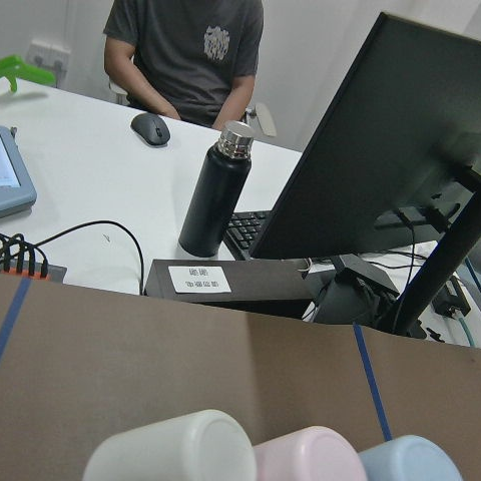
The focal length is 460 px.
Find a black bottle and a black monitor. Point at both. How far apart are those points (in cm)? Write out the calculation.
Black bottle: at (227, 162), depth: about 66.4 cm
Black monitor: at (432, 104), depth: about 50.8 cm
Difference in the image plane: about 23.1 cm
Depth difference = 66.4 - 50.8 = 15.6 cm
Straight-line distance = sqrt(difference in the image plane^2 + depth difference^2) = sqrt(23.1^2 + 15.6^2) = 27.9 cm
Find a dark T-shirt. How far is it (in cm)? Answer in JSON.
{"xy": [193, 44], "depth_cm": 145.4}
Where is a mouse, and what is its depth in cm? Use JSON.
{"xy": [149, 125], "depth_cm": 100.9}
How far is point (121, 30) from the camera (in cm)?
140.7
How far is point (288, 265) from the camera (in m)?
0.718
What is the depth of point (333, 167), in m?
0.518
